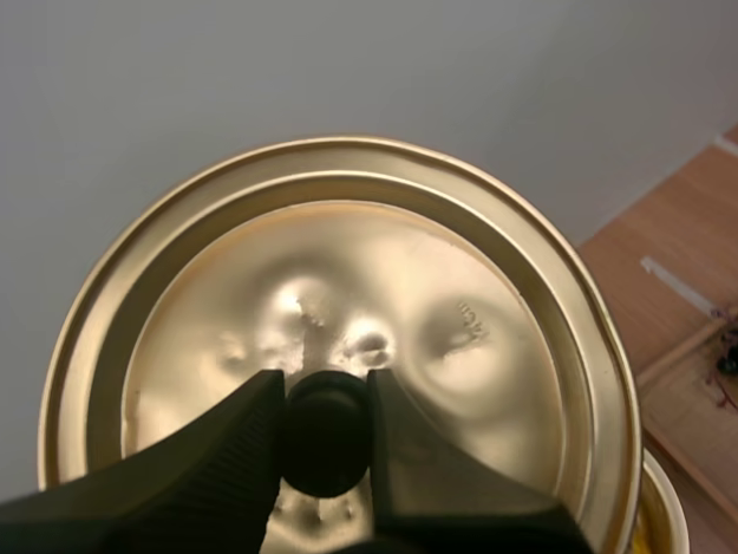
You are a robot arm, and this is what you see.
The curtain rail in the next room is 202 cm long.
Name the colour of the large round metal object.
Gold

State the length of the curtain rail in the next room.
The curtain rail in the next room is 202 cm long.

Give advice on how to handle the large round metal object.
Grip it gently by the rim, as the thin metal looks easy to dent.

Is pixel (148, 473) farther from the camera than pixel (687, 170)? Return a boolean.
False

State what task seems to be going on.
Picking up or moving a round metal object

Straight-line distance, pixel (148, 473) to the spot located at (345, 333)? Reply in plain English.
I'd say 0.078 metres.

